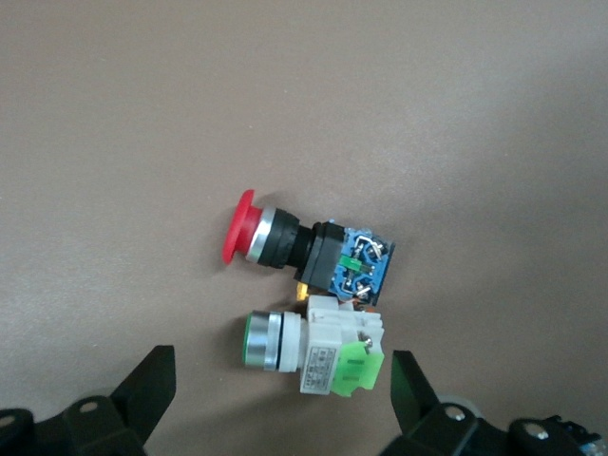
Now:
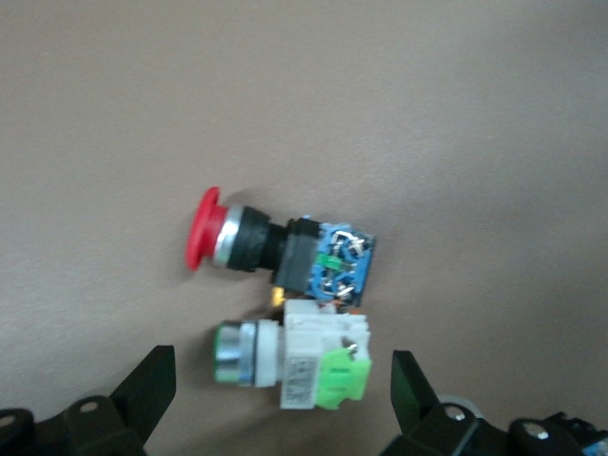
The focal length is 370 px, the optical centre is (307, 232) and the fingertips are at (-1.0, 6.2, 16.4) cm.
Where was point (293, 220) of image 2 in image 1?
[319, 224]
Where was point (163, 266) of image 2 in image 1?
[199, 258]
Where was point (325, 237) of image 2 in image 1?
[348, 241]
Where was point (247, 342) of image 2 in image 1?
[274, 331]
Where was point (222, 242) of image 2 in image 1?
[255, 241]
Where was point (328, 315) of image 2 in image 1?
[347, 312]
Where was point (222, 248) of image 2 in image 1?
[255, 246]
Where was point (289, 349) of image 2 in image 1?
[311, 339]
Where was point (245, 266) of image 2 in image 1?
[274, 263]
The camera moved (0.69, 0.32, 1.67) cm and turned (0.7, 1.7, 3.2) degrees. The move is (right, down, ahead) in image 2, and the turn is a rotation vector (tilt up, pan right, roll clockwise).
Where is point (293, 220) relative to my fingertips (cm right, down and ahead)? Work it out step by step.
Match in image 1: (319, 224)
Lens distortion: small
Without the rotation = (319, 224) rotated by (-0.7, -1.7, -3.2) degrees = (308, 228)
Parallax in x = 308 − 293 = 15 px
Pixels from centre = 308 − 307 = 1 px
Depth = (focal length × move right − pixels from centre × move ahead) / parallax = (370 × 0.69 − 1 × 1.67) / 15 = (255.3 − 1.67) / 15 = 253.63 / 15 = 16.9 cm
Right of the camera = (x − centre x) × depth / focal length = (293 − 307) × 16.9 / 370 = -0.6 cm
Down from the camera = (y − centre y) × depth / focal length = (220 − 232) × 16.9 / 370 = -0.5 cm
Offset = (right, down, depth) − fingertips = (-0.6, -0.5, 16.9) − (-1.0, 6.2, 16.4) = (0.4, -6.7, 0.5) cm
Between the fingers? no
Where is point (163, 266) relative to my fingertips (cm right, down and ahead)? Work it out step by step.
Match in image 1: (199, 258)
Lens distortion: small
Without the rotation = (199, 258) rotated by (-0.7, -1.7, -3.2) degrees = (189, 269)
Parallax in x = 189 − 163 = 26 px
Pixels from centre = 189 − 307 = -118 px
Depth = (focal length × move right − pixels from centre × move ahead) / parallax = (370 × 0.69 − (-118) × 1.67) / 26 = (255.3 − (-197.06)) / 26 = 452.36 / 26 = 17.4 cm
Right of the camera = (x − centre x) × depth / focal length = (163 − 307) × 17.4 / 370 = -6.8 cm
Down from the camera = (y − centre y) × depth / focal length = (266 − 232) × 17.4 / 370 = 1.6 cm
Offset = (right, down, depth) − fingertips = (-6.8, 1.6, 17.4) − (-1.0, 6.2, 16.4) = (-5.8, -4.6, 1.0) cm
Between the fingers? no
